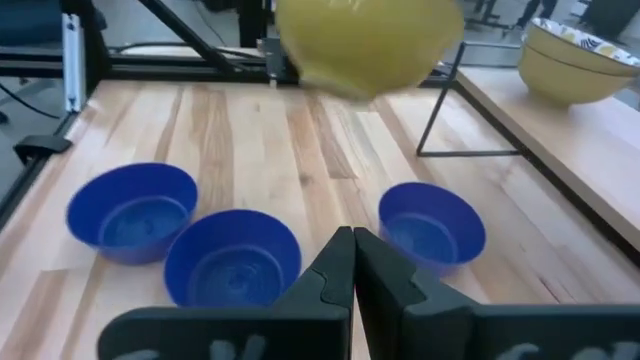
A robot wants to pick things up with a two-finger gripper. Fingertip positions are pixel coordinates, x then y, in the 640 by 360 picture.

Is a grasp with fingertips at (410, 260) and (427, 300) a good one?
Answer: Yes

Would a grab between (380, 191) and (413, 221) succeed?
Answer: Yes

